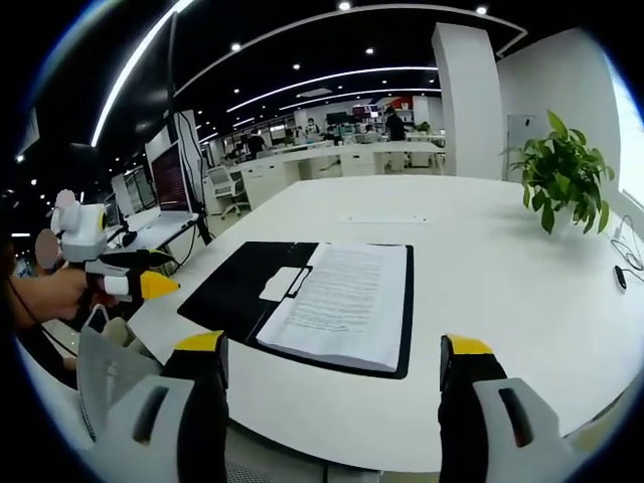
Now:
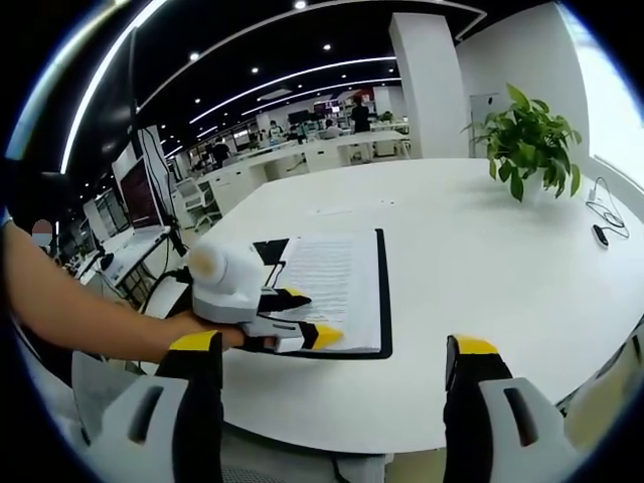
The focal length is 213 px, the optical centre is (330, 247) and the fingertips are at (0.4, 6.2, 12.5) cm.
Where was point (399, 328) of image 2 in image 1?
[418, 350]
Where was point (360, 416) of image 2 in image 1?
[366, 431]
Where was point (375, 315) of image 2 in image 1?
[396, 334]
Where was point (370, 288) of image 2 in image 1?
[395, 305]
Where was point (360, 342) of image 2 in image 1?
[377, 358]
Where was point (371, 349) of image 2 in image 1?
[387, 368]
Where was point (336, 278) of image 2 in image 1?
[362, 290]
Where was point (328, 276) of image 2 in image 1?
[354, 287]
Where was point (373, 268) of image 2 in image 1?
[400, 285]
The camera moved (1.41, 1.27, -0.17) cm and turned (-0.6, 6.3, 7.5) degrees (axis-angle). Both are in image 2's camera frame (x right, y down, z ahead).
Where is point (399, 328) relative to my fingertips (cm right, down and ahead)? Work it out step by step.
Same point in image 1: (418, 350)
Lens distortion: too large to triangulate
Depth ≈ 26.7 cm
Right of the camera ≈ 9.6 cm
Down from the camera ≈ 11.2 cm
Offset = (right, down, depth) − fingertips = (9.6, 11.2, 26.7) − (0.4, 6.2, 12.5) = (9.2, 5.0, 14.2) cm
Between the fingers? no
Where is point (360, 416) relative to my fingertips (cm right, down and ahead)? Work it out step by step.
Same point in image 1: (366, 431)
Lens distortion: too large to triangulate
Depth ≈ 17.9 cm
Right of the camera ≈ 3.4 cm
Down from the camera ≈ 18.7 cm
Offset = (right, down, depth) − fingertips = (3.4, 18.7, 17.9) − (0.4, 6.2, 12.5) = (3.0, 12.5, 5.4) cm
Between the fingers? no
